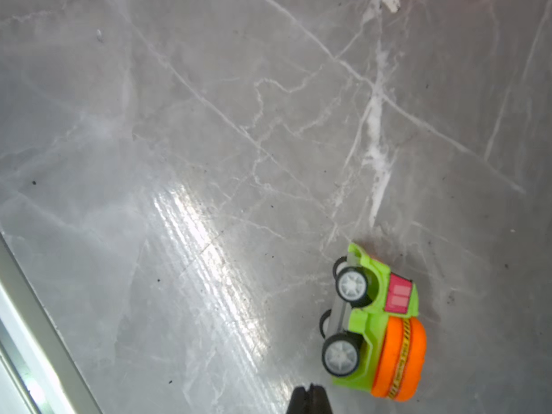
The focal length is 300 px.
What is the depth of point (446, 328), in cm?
12.7
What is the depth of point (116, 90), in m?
0.132
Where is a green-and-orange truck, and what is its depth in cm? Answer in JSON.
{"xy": [377, 323], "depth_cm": 10.5}
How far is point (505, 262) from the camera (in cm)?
12.5
